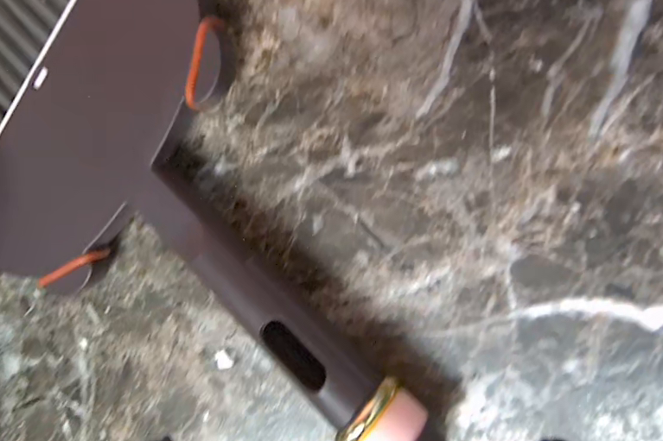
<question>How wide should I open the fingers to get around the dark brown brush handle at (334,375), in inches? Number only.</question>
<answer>0.8</answer>
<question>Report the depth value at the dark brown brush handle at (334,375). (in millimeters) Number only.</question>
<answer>190</answer>
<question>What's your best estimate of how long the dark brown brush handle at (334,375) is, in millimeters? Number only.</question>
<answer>110</answer>
